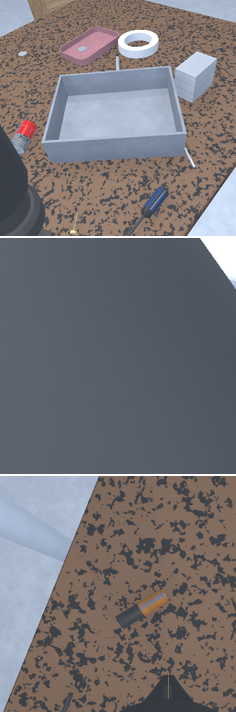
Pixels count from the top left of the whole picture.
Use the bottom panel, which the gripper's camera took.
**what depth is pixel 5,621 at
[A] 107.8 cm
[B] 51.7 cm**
[A] 107.8 cm

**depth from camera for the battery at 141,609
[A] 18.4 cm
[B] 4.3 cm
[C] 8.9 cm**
[A] 18.4 cm

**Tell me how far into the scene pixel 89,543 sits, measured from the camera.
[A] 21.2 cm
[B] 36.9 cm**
[A] 21.2 cm

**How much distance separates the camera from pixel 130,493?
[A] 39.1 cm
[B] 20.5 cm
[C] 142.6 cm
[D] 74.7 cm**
[B] 20.5 cm

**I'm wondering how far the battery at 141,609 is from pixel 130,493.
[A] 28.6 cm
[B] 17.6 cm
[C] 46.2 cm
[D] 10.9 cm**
[D] 10.9 cm

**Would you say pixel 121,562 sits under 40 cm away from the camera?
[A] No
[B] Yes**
[B] Yes

